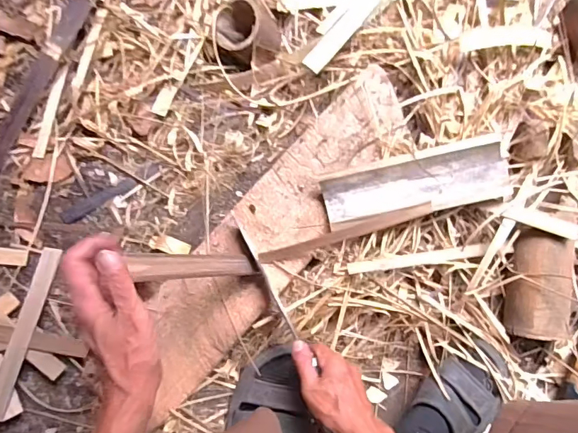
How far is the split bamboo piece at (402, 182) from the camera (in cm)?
57.7
